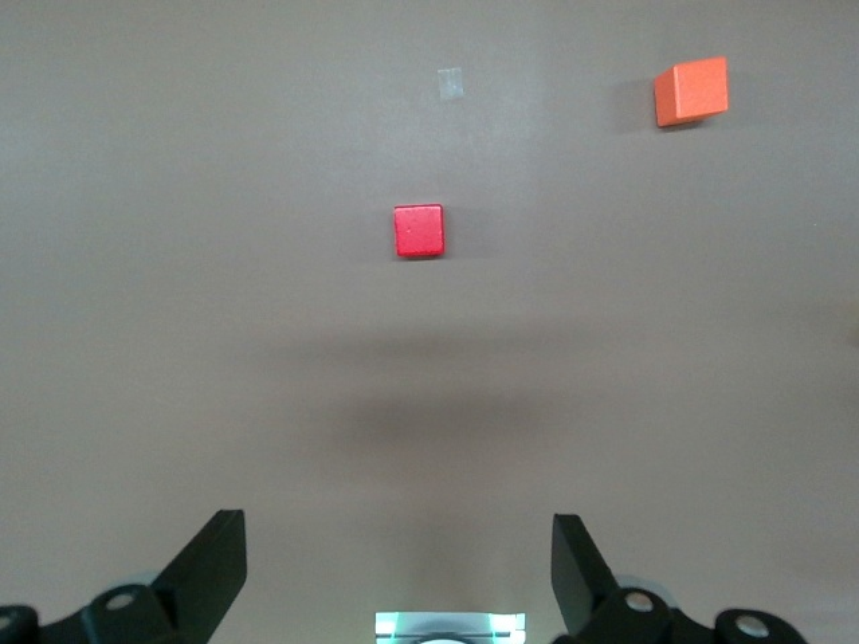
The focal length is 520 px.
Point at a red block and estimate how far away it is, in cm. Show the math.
Pixel: (691, 91)
Edge pixels: (686, 62), (696, 120)
Span in pixels = √((696 − 686)² + (120 − 62)²) = 59 px
True span ≈ 5.5 cm
Distance = focal length × true span ÷ span in pixels = 520 × 5.5 ÷ 59 = 48.5 cm
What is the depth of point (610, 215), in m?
0.56
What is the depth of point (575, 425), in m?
0.61
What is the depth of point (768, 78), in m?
0.53
